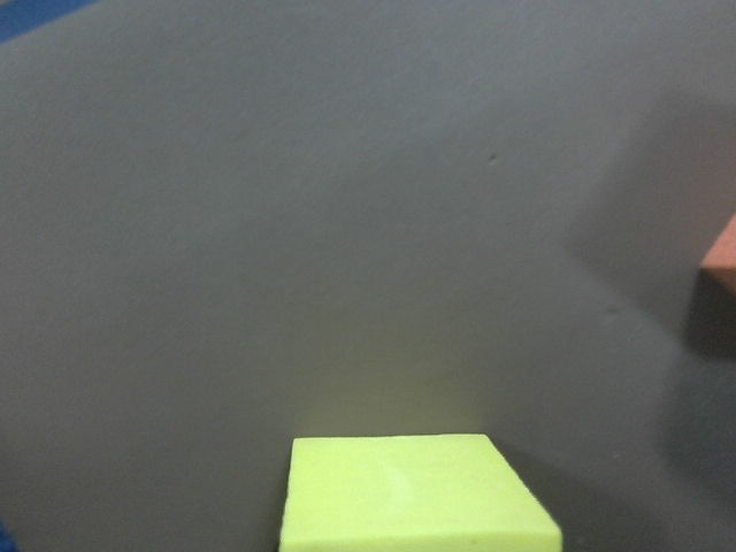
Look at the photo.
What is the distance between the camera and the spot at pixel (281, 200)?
0.165 m
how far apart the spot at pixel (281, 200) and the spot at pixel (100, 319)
0.066 m
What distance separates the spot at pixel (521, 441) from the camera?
0.172 m
